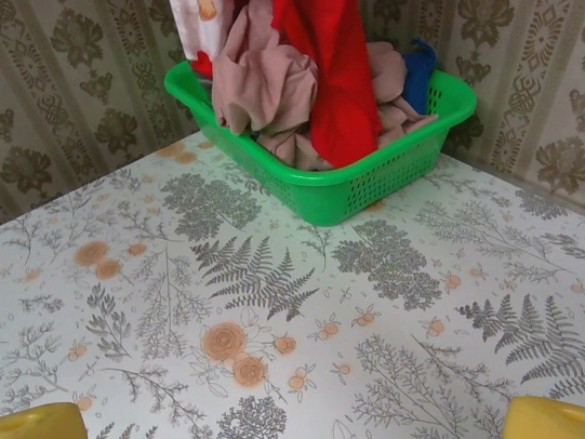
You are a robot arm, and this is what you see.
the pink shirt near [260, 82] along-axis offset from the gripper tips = 37.8 cm
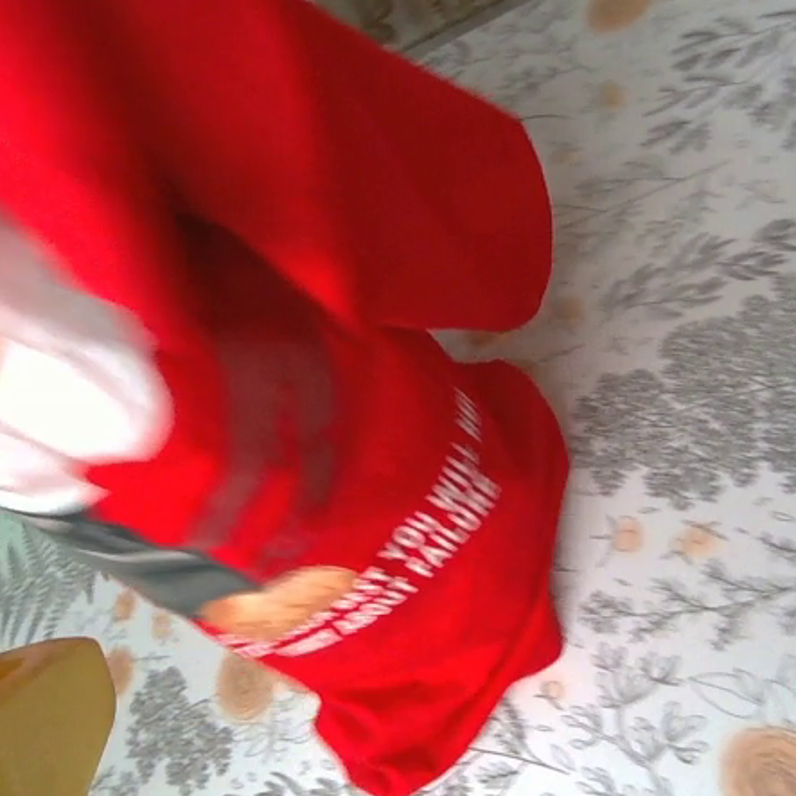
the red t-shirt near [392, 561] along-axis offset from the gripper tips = 11.9 cm
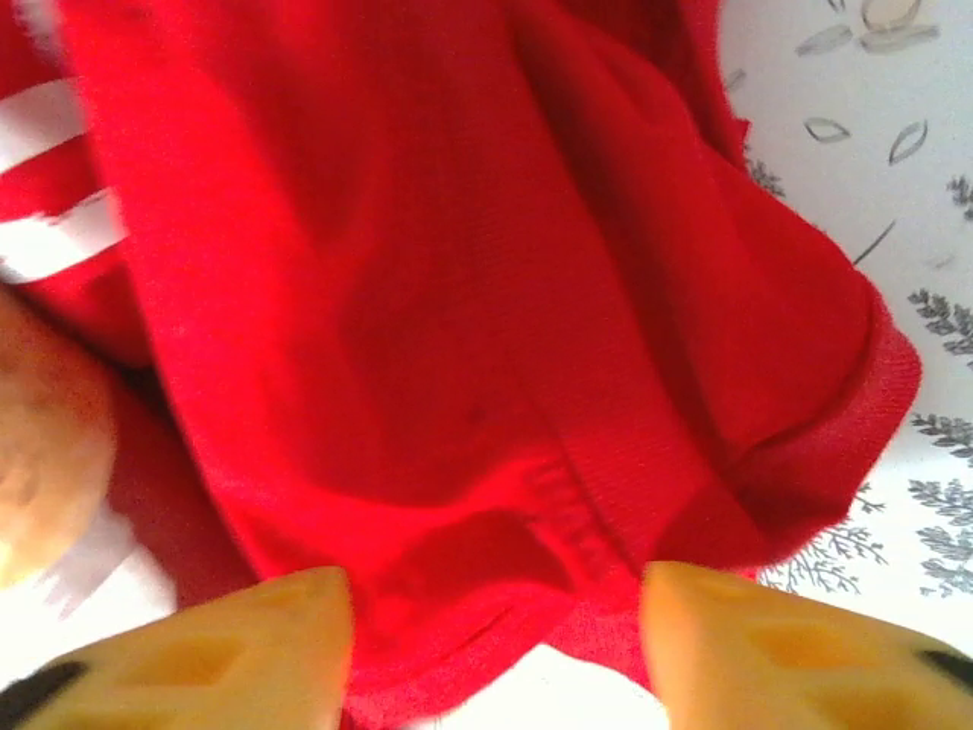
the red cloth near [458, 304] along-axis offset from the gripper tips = 1.4 cm
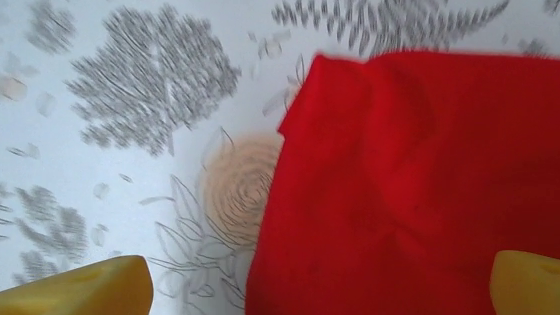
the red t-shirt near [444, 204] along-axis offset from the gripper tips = 4.6 cm
